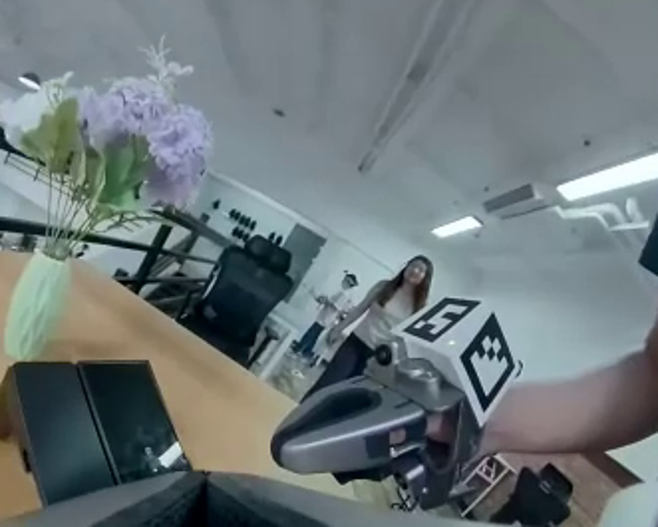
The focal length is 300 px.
How far away from the viewer does the spot at (366, 72) sit?
A: 3.43 m
B: 1.99 m
A
Figure out whether the spot at (444, 249) or the spot at (221, 287) is nearer the camera.
A: the spot at (444, 249)
B: the spot at (221, 287)
B
The spot at (229, 321) is less than 0.9 m from camera, true?
A: No
B: Yes
A
Compared with the spot at (207, 448), is the spot at (346, 454) closer to the camera?
A: Yes
B: No
A
Estimate the distance between the camera and the spot at (380, 474).
A: 0.21 m
B: 0.15 m
A
Can you measure the spot at (207, 448) to the spot at (380, 474)?
A: 0.10 m
B: 0.22 m
B
How far are the spot at (221, 287) and the spot at (229, 321) from each other?
A: 0.25 m
B: 0.15 m
A
